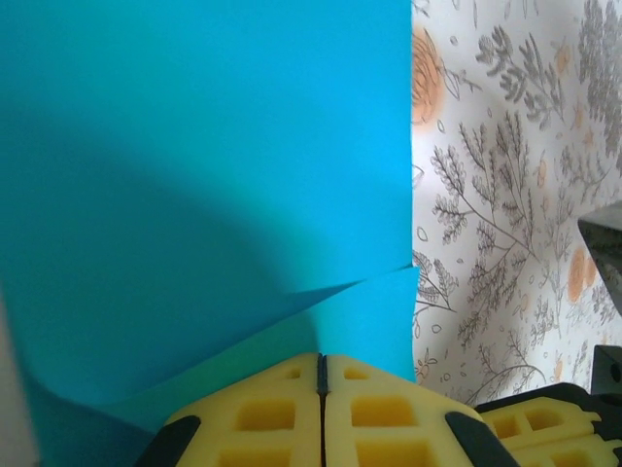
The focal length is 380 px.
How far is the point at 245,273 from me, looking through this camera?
0.077 m
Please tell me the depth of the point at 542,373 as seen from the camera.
0.226 m
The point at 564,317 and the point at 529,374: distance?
0.062 m
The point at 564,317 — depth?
0.247 m
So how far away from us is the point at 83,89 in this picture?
0.056 m
